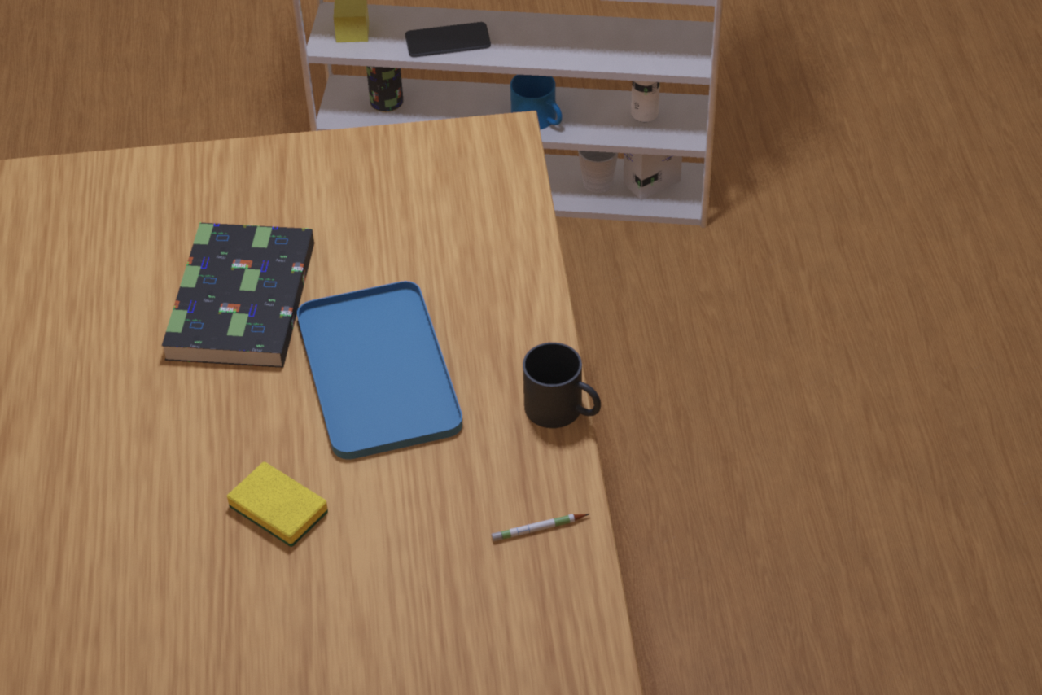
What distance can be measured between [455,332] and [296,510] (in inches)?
15.20

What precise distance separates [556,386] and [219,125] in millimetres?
1707

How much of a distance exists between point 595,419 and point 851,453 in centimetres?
46.0

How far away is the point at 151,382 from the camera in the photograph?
8.497ft

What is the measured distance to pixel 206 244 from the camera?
8.953 ft

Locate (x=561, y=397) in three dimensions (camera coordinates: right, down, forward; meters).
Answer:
(0.054, 0.067, 2.473)

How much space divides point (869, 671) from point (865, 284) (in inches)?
34.35

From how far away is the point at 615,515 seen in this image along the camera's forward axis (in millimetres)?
3218

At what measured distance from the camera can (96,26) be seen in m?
4.17

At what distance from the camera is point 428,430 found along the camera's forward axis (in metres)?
2.52

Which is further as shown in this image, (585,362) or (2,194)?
(585,362)

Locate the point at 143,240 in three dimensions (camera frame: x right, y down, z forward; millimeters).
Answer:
(-564, -160, 2781)

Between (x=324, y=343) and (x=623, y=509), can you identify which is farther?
(x=623, y=509)

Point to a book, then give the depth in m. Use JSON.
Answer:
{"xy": [239, 295], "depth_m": 2.657}

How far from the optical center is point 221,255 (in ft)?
8.90

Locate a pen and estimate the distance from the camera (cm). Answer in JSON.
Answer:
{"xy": [536, 526], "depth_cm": 239.6}

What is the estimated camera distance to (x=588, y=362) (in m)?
3.46

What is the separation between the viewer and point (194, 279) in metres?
2.68

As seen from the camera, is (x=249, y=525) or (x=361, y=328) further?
(x=361, y=328)
